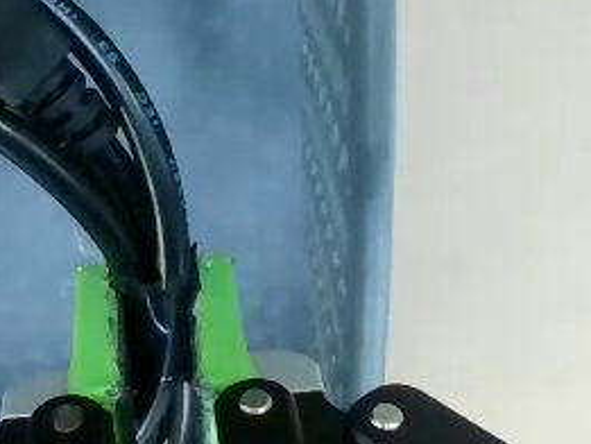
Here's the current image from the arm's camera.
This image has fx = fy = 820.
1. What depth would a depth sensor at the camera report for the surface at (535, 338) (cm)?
34.8 cm.
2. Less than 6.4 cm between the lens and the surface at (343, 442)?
No.
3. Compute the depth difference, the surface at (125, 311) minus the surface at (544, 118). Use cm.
-15.2 cm.
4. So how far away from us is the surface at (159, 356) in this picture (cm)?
14.7 cm.
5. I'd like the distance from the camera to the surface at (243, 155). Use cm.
29.2 cm.
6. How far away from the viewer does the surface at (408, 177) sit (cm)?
30.4 cm.
